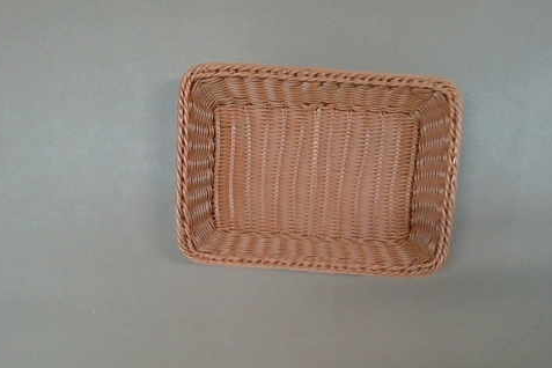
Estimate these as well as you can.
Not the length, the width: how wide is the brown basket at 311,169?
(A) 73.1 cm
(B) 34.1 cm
B
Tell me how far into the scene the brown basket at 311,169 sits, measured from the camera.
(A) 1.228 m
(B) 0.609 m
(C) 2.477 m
B
